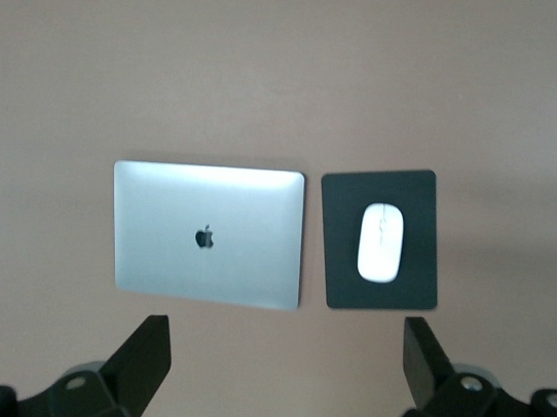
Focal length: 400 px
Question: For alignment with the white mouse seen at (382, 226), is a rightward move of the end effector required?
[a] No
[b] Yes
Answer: [b] Yes

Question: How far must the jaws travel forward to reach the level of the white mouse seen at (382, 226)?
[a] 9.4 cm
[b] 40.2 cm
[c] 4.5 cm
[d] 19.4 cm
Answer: [b] 40.2 cm

